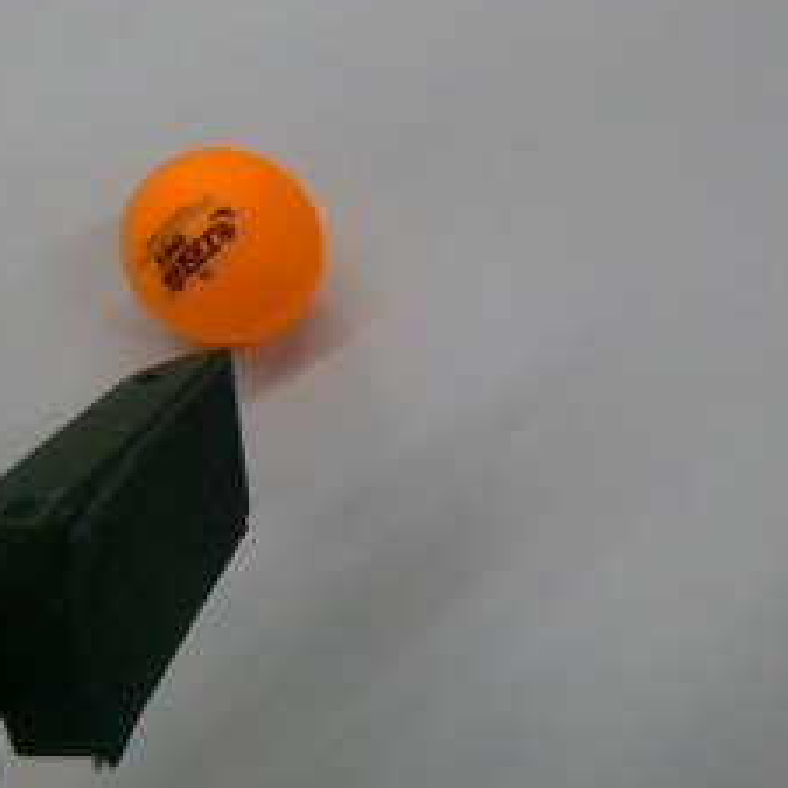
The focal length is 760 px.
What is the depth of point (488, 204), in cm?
20.3
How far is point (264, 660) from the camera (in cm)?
13.9
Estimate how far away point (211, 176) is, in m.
0.14
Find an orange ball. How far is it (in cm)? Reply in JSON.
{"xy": [222, 229], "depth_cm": 13.9}
